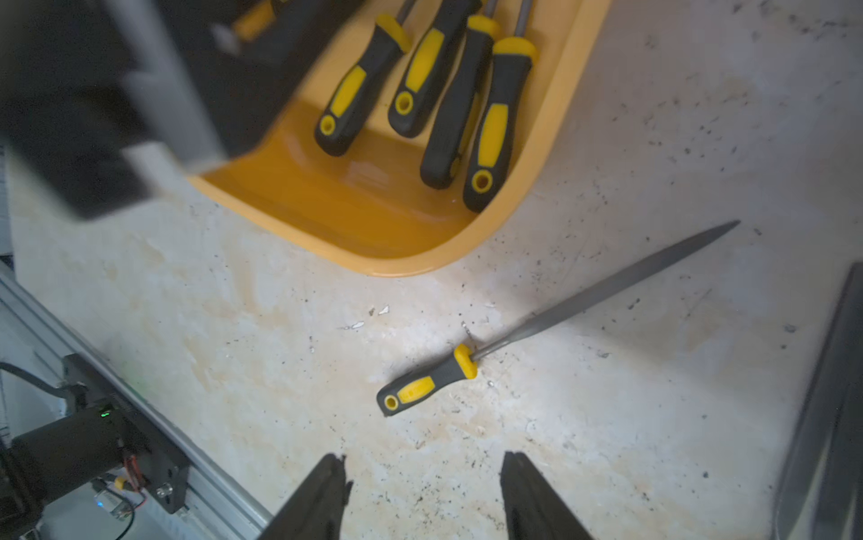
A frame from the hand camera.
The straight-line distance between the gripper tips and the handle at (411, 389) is 6.7 cm.
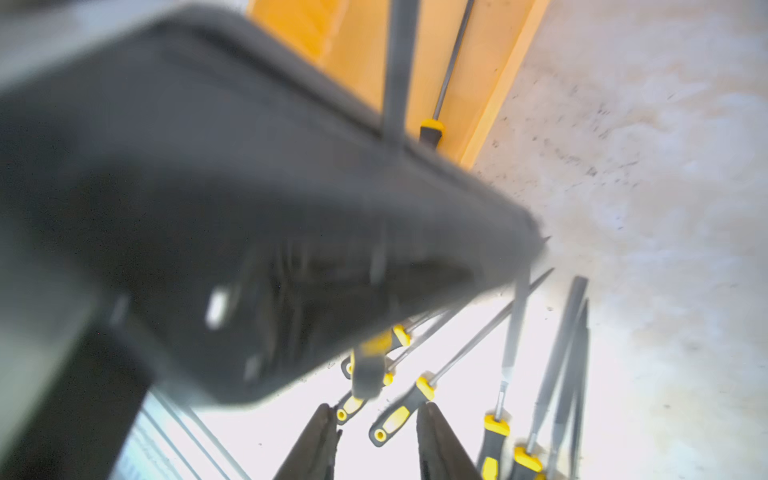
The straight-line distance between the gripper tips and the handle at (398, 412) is 13.3 cm.
